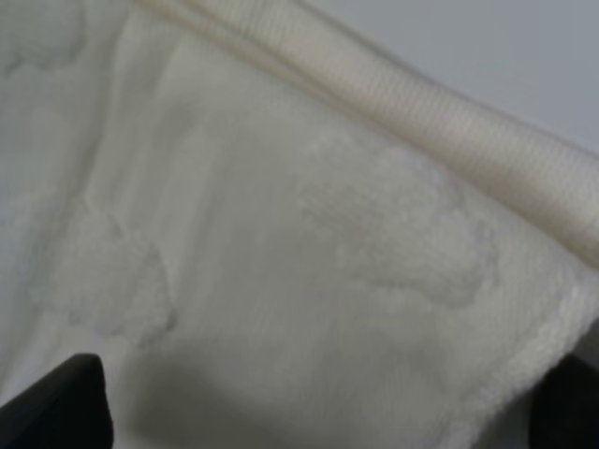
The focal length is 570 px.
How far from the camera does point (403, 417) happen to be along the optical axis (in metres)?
0.122

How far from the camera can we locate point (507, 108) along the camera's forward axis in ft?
0.334

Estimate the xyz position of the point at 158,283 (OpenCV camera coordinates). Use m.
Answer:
(-0.033, 0.013, 0.133)

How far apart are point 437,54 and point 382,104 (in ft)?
0.046

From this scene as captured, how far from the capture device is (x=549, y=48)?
0.098 m

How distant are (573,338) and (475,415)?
0.99 inches

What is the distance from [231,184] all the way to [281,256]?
0.019 metres

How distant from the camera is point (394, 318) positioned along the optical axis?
0.390 feet

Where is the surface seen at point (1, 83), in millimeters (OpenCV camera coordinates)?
(-70, -33, 133)

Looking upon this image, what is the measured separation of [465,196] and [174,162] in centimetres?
6.2

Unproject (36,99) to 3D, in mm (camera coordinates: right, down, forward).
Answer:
(-61, -29, 133)

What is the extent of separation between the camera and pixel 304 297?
12.5 centimetres

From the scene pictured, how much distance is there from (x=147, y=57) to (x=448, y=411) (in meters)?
0.098

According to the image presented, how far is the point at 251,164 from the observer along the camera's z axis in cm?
11.9

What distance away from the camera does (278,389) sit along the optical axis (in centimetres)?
12.9

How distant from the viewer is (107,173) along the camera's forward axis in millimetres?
133

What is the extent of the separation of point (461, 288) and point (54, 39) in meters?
0.102

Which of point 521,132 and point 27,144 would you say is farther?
point 27,144

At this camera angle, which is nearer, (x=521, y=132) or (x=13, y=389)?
(x=521, y=132)

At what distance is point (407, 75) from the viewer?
0.356ft
